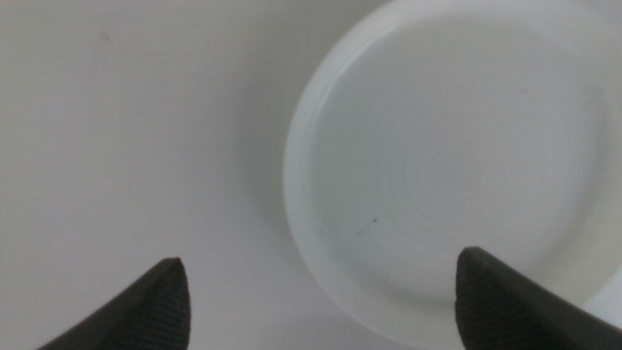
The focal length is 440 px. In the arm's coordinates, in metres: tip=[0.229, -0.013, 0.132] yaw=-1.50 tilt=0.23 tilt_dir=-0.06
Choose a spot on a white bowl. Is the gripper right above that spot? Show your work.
White bowl: at (457, 175)
Where the gripper would land: (315, 202)
Gap right in the image ≈ 0.071 m
Gap up in the image ≈ 0.011 m
Image right, in the arm's axes = (cos(yaw), sin(yaw)) = (cos(-1.50), sin(-1.50)) = (0.071, -0.997)
Image up, in the arm's axes = (-sin(yaw), cos(yaw)) = (0.997, 0.071)
Move = gap right × image right + gap up × image up = 0.071 × (0.071, -0.997) + 0.011 × (0.997, 0.071) = (0.016, -0.070) m
New position = tip + move = (0.229, -0.013) + (0.016, -0.070) = (0.245, -0.083) m
Length of the move = √(0.016² + (-0.070)²) = 0.072 m
Lined up (within 0.02 m)? 0.072 ≥ 0.02, so no
